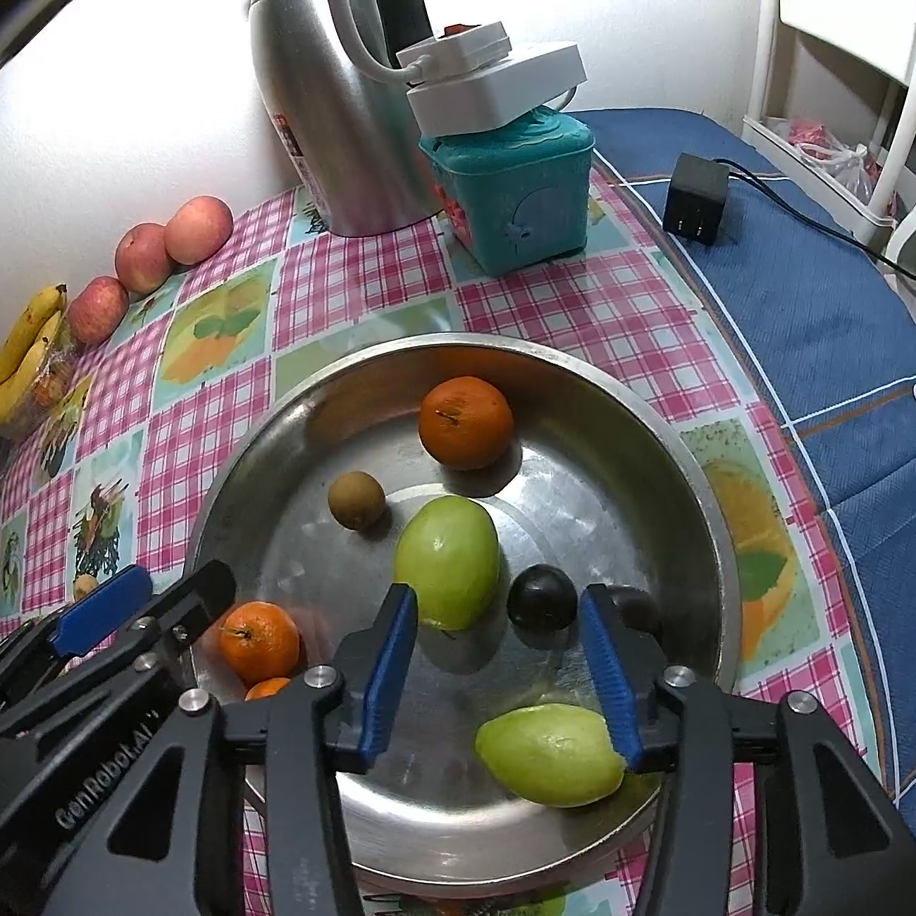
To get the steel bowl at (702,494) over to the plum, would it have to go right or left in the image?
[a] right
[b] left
b

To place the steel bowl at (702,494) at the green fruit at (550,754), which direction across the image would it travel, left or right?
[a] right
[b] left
b

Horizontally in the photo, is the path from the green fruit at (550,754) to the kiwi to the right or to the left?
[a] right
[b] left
b

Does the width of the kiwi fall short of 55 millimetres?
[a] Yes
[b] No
a

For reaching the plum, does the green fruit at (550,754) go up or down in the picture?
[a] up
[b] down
a

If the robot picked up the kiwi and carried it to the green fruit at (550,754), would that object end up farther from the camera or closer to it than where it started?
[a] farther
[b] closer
b

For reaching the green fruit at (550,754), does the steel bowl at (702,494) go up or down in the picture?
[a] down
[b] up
a

